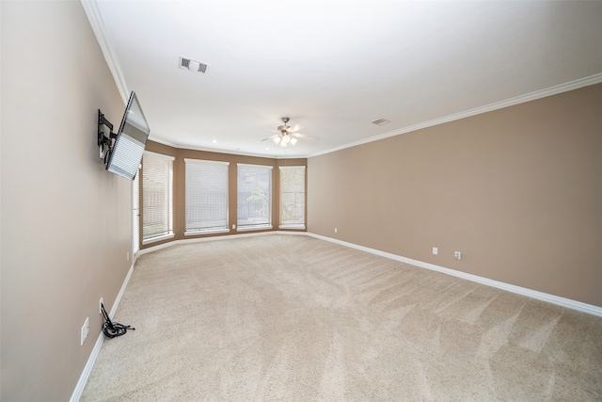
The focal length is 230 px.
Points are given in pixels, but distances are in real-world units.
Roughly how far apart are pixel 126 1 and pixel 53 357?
7.27 feet

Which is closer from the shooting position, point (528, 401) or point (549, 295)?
point (528, 401)

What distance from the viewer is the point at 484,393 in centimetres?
154

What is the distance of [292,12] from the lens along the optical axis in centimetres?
163

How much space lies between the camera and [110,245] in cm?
236

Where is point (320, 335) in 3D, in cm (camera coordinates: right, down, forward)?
(18, 127, 214)

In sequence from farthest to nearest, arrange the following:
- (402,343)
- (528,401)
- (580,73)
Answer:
1. (580,73)
2. (402,343)
3. (528,401)

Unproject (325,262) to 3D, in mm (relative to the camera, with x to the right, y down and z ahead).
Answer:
(493, 1209, 4477)

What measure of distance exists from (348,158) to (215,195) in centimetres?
381

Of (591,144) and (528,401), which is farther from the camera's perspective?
(591,144)

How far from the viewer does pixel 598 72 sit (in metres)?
2.39

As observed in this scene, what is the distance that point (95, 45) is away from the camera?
1.80 meters

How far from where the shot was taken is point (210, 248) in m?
5.50

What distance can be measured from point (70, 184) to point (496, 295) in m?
4.53

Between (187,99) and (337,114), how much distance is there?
2.18m

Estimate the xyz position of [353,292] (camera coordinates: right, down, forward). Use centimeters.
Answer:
(71, 124, 309)

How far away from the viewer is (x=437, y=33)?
1.83 metres

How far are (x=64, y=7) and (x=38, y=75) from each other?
606 millimetres

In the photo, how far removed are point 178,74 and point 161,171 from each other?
3.62 m

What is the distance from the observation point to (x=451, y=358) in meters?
1.86

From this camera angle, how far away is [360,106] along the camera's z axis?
3.31 m

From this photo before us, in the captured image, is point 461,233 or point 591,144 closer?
point 591,144

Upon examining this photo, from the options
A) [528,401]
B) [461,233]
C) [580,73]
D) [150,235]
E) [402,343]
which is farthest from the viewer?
[150,235]
